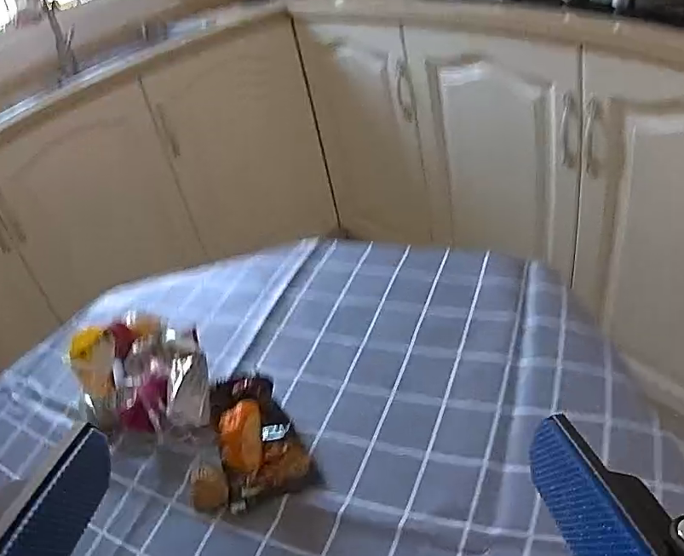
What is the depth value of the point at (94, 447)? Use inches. 3.9
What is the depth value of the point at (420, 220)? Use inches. 52.2
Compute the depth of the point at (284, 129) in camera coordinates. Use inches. 55.0
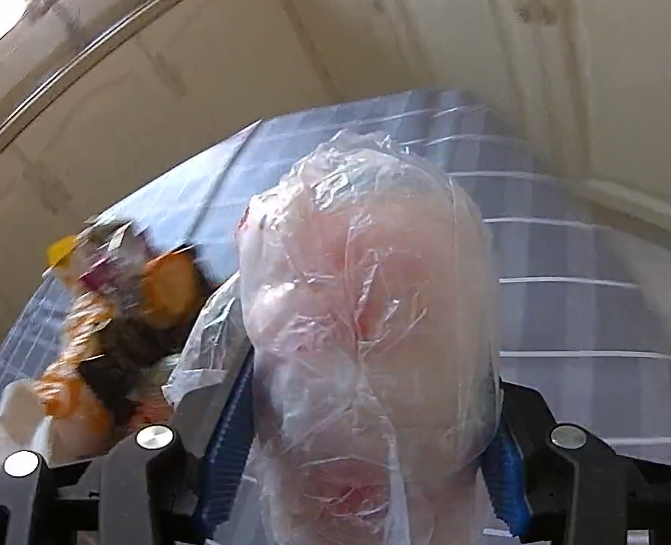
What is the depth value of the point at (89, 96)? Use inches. 40.8
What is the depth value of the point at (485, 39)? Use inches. 33.0
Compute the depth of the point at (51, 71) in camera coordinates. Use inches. 53.3
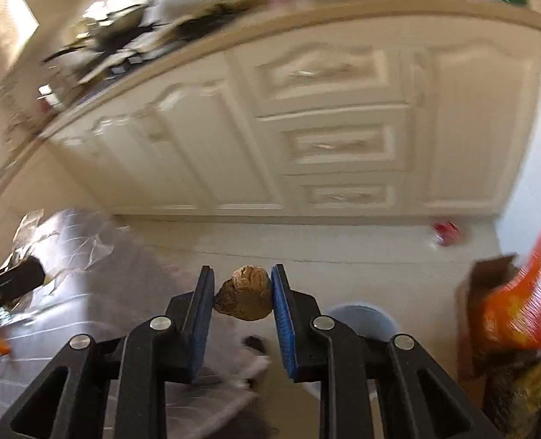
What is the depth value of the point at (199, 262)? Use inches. 46.4
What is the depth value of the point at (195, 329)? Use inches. 3.1
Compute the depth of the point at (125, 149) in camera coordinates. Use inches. 38.2
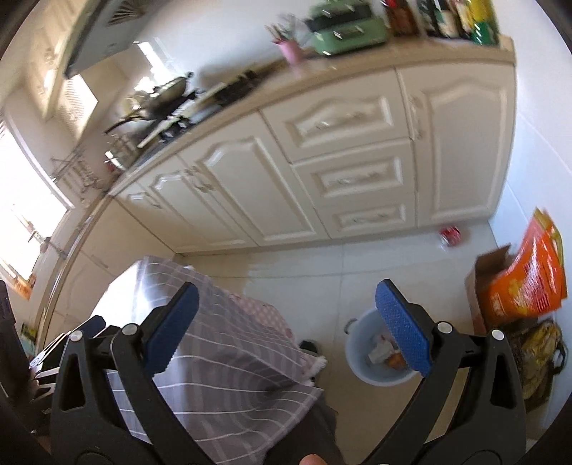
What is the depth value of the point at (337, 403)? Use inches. 23.9
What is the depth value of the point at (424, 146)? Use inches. 22.1
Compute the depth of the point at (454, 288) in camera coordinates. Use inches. 26.9
